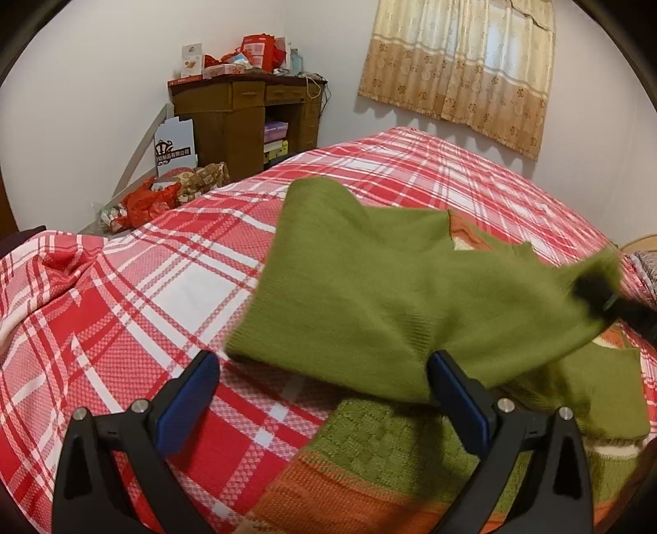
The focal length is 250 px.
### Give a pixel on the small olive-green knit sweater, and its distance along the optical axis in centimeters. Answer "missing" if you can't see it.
<361, 287>, 11.8 cm

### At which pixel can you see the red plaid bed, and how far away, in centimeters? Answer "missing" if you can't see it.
<164, 287>, 13.7 cm

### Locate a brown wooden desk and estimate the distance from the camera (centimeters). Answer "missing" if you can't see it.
<246, 111>, 114.3 cm

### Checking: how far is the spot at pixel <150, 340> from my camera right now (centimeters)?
10.9 cm

